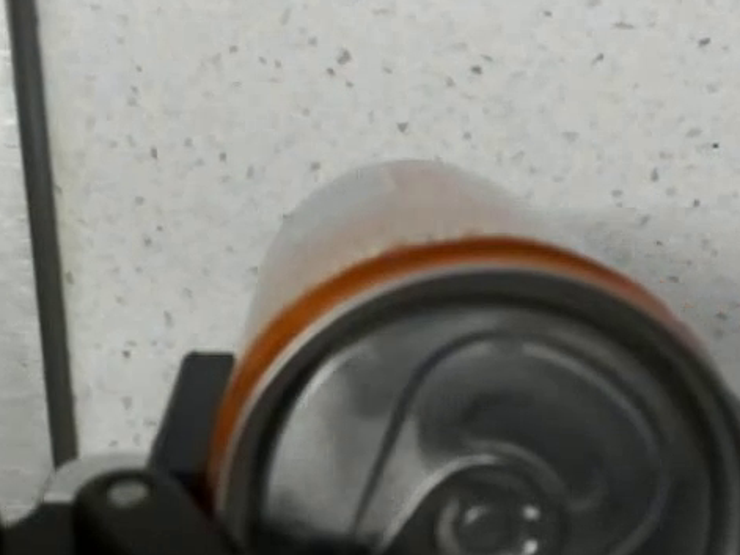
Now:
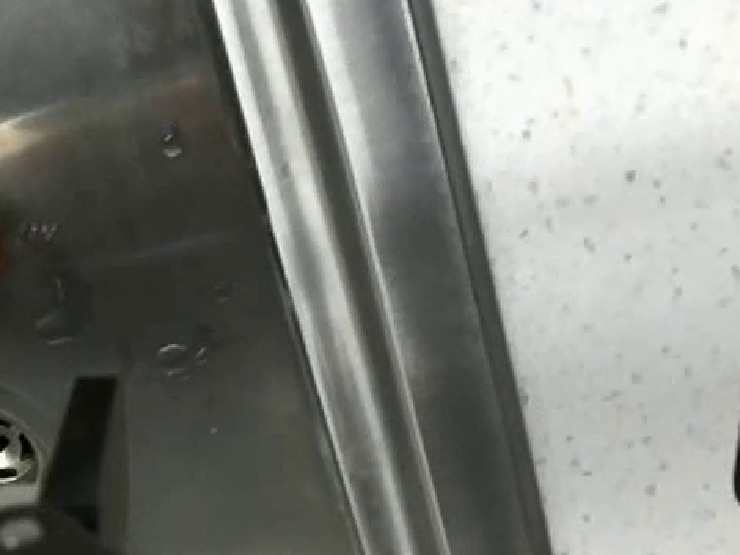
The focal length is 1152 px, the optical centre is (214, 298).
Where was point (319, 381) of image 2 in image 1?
out of view
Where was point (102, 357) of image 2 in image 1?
out of view
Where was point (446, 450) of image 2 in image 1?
out of view
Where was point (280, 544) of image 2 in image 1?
out of view
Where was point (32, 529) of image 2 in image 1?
on the gripper
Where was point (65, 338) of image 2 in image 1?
out of view
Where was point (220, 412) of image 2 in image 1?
out of view
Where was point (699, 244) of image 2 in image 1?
hidden
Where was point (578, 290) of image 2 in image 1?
hidden
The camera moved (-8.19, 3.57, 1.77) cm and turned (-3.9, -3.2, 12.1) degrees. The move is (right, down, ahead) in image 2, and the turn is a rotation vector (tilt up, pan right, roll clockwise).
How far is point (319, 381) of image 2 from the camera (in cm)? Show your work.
In image 1: out of view, so can't triangulate
Depth ≈ 31.0 cm
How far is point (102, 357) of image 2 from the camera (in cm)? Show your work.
In image 1: out of view, so can't triangulate
Depth ≈ 45.5 cm
